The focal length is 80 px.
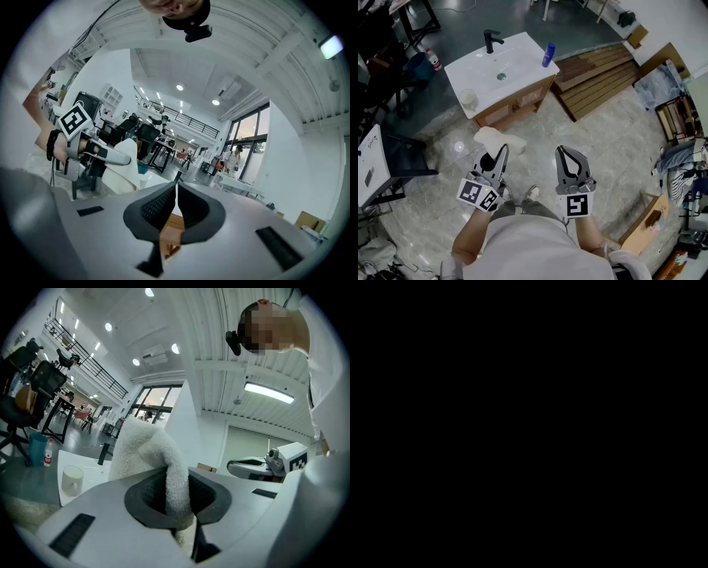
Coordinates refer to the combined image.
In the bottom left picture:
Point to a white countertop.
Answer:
(90,463)

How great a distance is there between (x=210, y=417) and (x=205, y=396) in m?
1.02

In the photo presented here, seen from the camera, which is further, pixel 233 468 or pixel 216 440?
pixel 216 440

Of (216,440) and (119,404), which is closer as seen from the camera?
(216,440)

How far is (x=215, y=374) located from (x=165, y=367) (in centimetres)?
431.9

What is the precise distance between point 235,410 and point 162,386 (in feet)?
15.07

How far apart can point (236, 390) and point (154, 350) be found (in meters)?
4.60

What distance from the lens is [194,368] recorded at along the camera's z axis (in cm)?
160.4

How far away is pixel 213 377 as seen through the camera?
5.990 ft

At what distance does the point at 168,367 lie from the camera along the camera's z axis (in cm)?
474.7

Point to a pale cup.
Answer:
(71, 479)

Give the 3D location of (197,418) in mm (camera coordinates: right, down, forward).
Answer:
(923, -339, 3405)

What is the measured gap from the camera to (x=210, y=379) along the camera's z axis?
1948 mm

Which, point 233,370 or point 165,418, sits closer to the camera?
point 233,370

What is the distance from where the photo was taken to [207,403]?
2.89m

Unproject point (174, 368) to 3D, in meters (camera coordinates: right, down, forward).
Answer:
(-0.030, -3.786, 4.715)

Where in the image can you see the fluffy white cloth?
(144, 447)

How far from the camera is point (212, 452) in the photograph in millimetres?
2794

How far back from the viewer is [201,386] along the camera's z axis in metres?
2.28

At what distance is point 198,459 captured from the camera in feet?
9.35

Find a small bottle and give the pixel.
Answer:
(48, 452)
